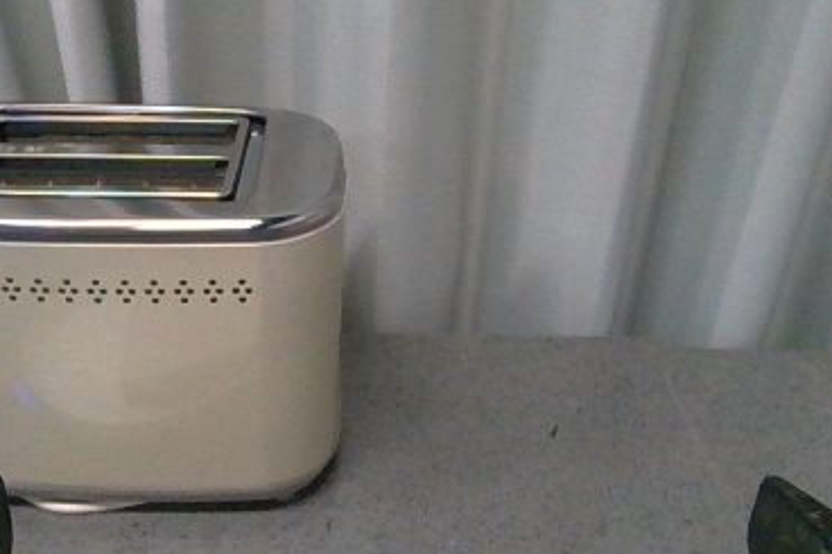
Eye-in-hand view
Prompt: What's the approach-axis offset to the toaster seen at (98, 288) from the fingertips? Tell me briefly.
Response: About 28.7 cm.

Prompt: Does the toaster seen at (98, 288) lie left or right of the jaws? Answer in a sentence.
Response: I'm going with left.

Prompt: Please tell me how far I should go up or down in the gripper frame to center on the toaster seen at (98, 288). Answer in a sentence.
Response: You'd move 13.5 cm down.

